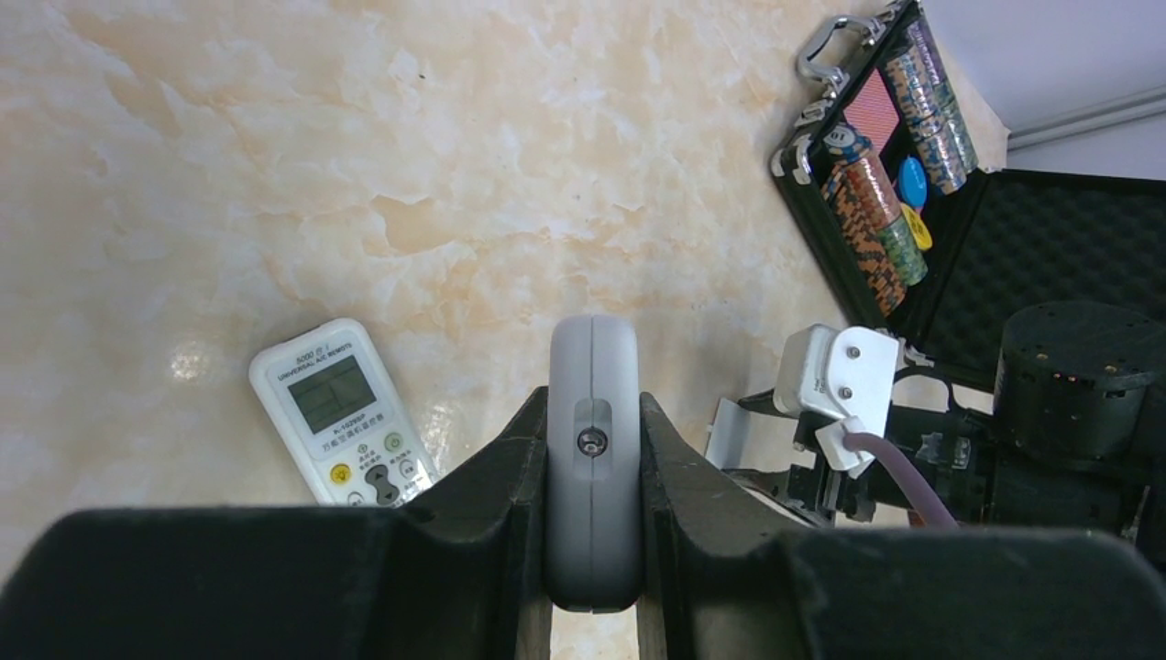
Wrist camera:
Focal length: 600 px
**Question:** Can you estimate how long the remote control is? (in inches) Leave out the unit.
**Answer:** 2.1

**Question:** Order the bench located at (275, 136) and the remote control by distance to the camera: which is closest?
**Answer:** remote control

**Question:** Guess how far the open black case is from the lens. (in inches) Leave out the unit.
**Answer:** 22.7

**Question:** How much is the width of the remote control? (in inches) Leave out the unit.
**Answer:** 0.6

